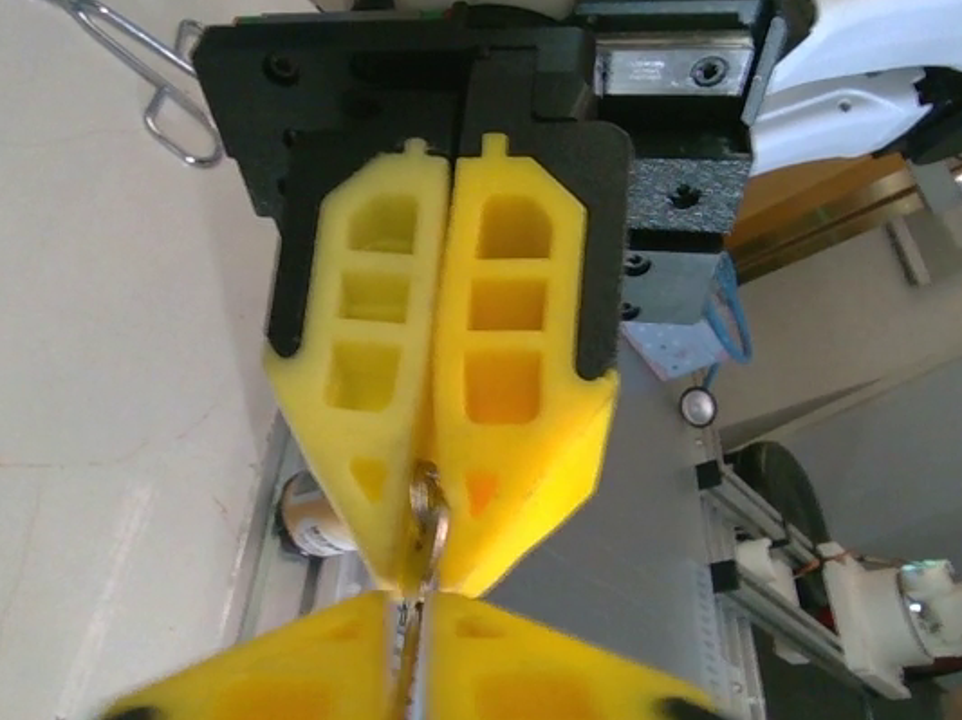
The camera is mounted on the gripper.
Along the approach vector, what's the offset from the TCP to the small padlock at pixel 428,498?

The small padlock at pixel 428,498: 1.1cm.

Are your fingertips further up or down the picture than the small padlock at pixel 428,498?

The fingertips are further down in the picture.

